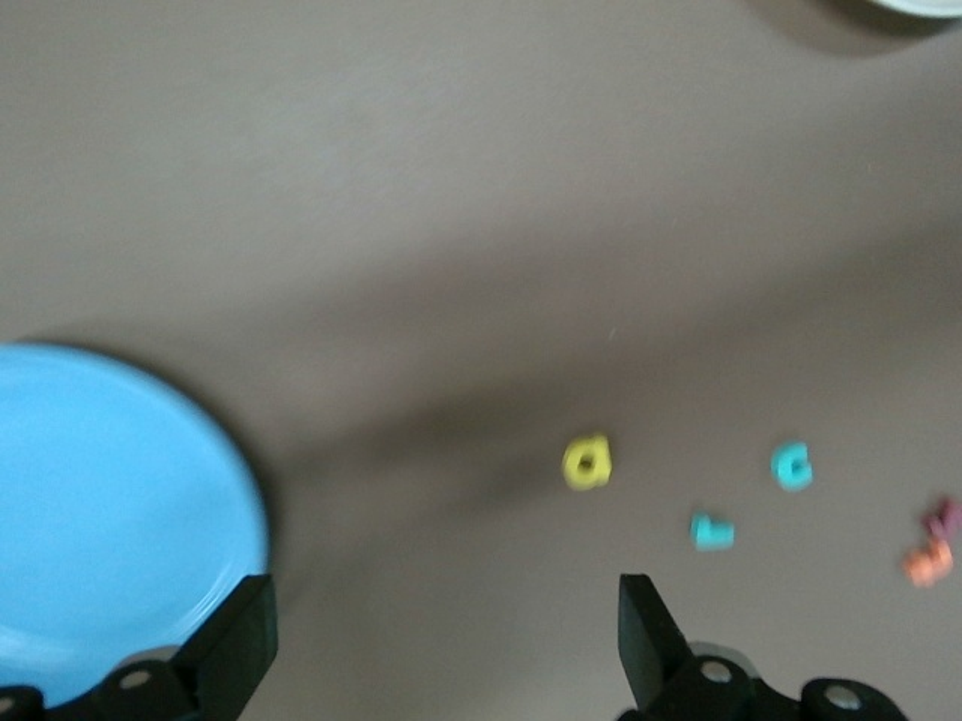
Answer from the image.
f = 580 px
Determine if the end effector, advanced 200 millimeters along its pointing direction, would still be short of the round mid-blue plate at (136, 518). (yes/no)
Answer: No
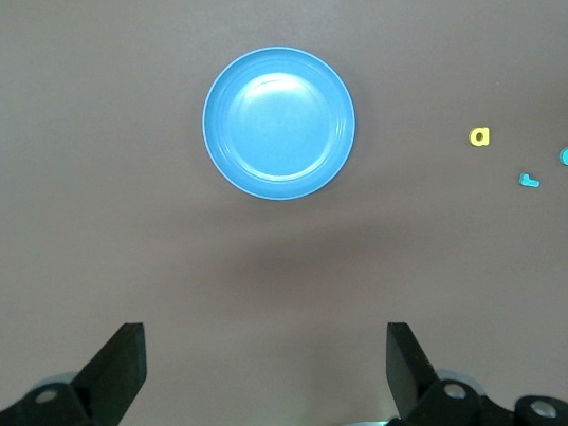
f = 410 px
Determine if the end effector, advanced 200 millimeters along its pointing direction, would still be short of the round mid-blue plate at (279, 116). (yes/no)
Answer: Yes
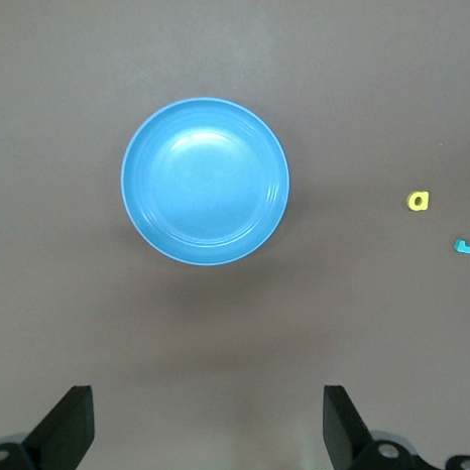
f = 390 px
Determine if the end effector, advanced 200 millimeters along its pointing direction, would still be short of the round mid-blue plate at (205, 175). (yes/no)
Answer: Yes
